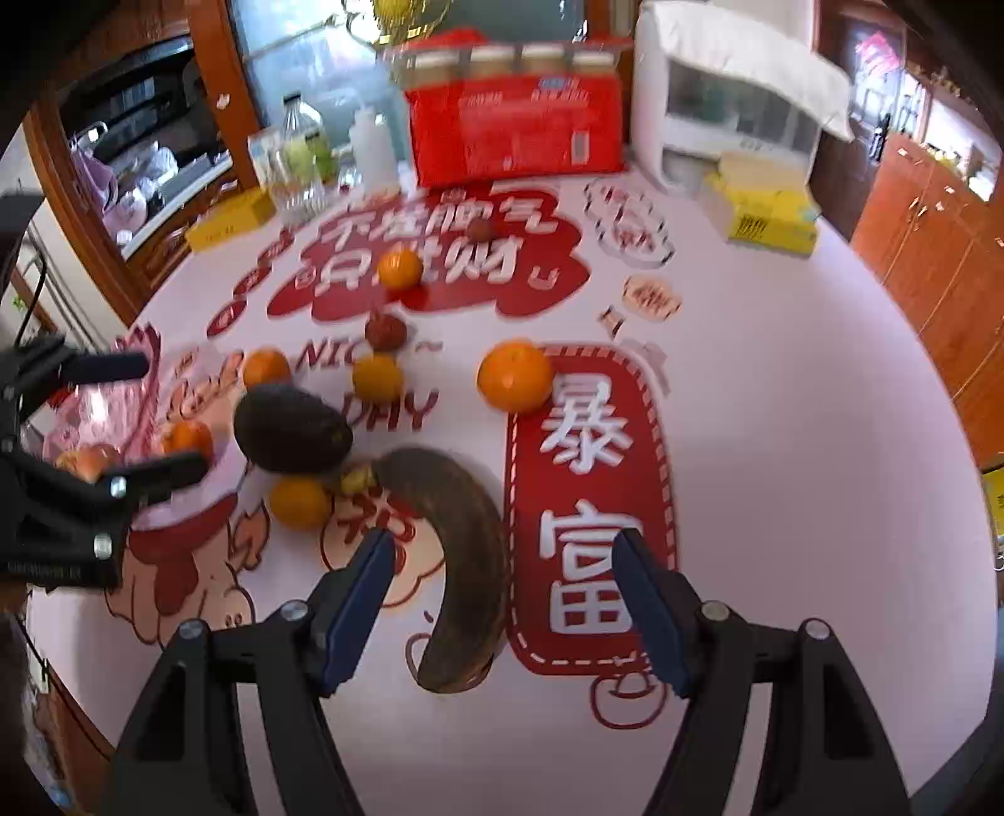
If the robot picked up the small orange near x=514, y=375, it would carry it to the yellow box near x=242, y=213 by moving it to the left in the frame.
The small orange near x=514, y=375 reaches the wrinkled brown-red fruit near x=384, y=332 after moving, by the camera's directions, 92 millimeters to the left, 40 millimeters up and 46 millimeters forward.
Toward the yellow box near x=242, y=213, the small orange near x=514, y=375 must move in the image in this vertical direction: up.
toward the small orange near x=514, y=375, the camera-relative depth direction for the yellow box near x=242, y=213: closer
